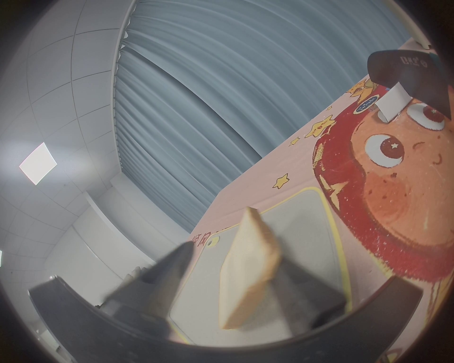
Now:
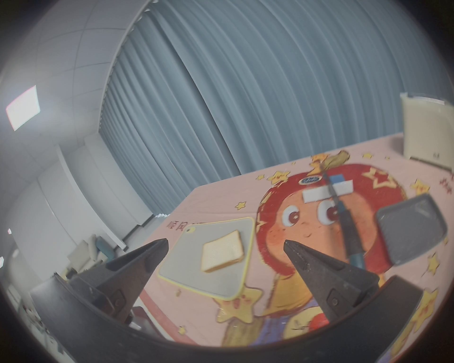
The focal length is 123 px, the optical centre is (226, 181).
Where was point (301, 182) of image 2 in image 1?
[357, 112]
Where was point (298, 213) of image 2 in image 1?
[393, 139]
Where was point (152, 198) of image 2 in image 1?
[187, 220]
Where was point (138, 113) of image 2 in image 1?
[149, 140]
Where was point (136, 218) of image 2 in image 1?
[176, 243]
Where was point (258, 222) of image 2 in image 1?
[329, 189]
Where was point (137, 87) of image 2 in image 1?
[141, 117]
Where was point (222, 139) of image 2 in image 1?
[236, 134]
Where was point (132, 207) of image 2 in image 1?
[170, 233]
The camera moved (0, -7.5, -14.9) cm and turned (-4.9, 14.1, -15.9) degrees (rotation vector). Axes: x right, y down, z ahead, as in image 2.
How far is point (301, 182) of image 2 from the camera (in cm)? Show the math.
Match in image 1: (357, 112)
Lens distortion: too large to triangulate
Depth ≈ 32.4 cm
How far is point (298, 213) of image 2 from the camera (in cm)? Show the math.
Match in image 1: (393, 139)
Lens distortion: too large to triangulate
Depth ≈ 24.3 cm
